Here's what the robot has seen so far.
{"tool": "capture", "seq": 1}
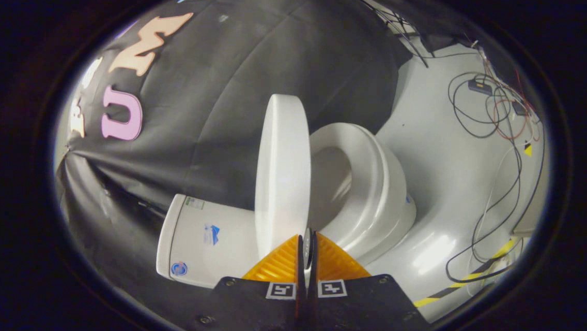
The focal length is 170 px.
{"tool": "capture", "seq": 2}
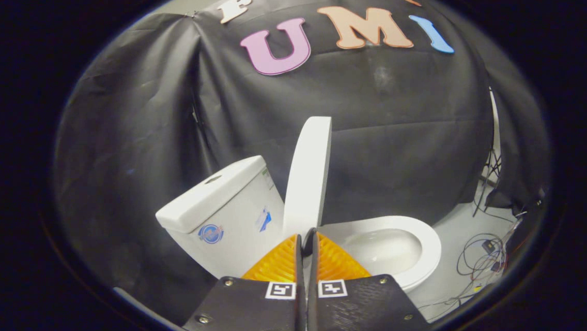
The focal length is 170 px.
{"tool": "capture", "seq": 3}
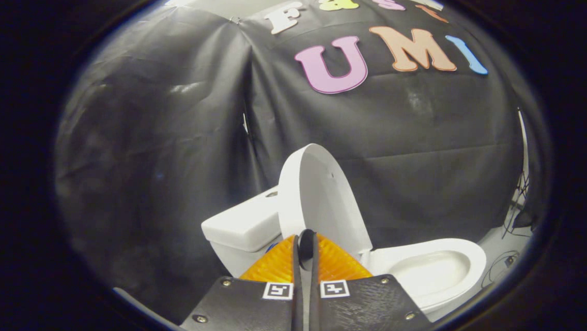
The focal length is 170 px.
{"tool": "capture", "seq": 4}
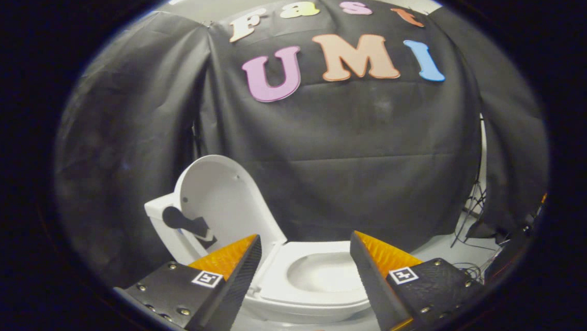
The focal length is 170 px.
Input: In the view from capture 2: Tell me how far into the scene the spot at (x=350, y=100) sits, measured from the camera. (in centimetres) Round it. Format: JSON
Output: {"value_cm": 63}
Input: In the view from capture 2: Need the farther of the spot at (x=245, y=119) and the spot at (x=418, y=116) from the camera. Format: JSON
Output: {"value": "spot at (x=245, y=119)"}
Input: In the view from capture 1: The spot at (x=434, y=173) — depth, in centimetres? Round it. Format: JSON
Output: {"value_cm": 48}
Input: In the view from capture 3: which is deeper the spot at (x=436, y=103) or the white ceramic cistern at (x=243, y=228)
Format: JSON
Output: {"value": "spot at (x=436, y=103)"}
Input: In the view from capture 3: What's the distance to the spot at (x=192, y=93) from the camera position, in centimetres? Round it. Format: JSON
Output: {"value_cm": 52}
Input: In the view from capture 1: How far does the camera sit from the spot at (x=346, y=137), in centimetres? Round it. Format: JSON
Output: {"value_cm": 31}
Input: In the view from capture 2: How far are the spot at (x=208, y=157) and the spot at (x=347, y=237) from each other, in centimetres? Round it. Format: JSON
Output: {"value_cm": 65}
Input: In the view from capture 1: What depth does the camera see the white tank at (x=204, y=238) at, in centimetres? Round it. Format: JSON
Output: {"value_cm": 41}
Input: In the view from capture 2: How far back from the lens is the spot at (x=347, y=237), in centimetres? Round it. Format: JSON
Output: {"value_cm": 44}
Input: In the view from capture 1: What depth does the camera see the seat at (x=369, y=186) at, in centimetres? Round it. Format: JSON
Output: {"value_cm": 24}
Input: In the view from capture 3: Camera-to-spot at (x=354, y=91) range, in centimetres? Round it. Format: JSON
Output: {"value_cm": 64}
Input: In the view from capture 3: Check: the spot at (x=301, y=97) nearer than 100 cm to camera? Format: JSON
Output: {"value": true}
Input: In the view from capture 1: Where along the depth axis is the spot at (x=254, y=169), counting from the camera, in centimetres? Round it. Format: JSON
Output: {"value_cm": 80}
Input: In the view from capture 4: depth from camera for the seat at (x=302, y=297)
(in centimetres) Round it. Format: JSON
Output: {"value_cm": 30}
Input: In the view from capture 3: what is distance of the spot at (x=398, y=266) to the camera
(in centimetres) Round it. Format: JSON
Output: {"value_cm": 32}
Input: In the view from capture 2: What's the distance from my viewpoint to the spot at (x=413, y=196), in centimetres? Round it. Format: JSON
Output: {"value_cm": 68}
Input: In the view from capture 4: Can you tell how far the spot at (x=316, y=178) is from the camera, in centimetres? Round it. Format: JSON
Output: {"value_cm": 79}
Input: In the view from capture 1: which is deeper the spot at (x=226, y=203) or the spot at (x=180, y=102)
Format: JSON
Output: {"value": "spot at (x=226, y=203)"}
